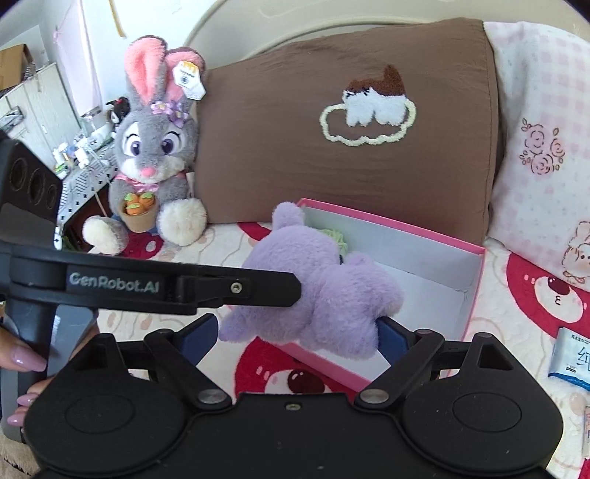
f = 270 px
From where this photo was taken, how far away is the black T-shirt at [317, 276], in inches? Not in frame
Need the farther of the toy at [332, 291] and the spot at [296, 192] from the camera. The spot at [296, 192]
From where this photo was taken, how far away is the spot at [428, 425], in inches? 1.7 inches
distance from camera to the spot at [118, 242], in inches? 21.6 inches
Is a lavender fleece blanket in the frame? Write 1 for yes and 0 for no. 0
